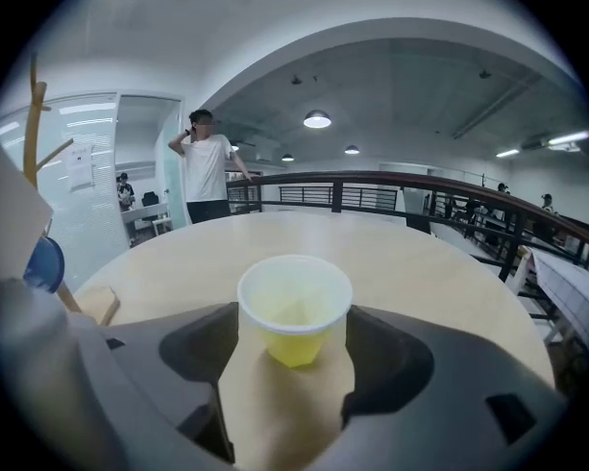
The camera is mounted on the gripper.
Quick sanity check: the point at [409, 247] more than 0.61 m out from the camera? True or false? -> False.
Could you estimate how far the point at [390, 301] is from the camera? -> About 0.18 m.
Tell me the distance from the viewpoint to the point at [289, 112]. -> About 3.27 m.
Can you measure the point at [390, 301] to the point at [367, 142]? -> About 5.50 m.
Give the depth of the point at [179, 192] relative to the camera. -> About 1.81 m.
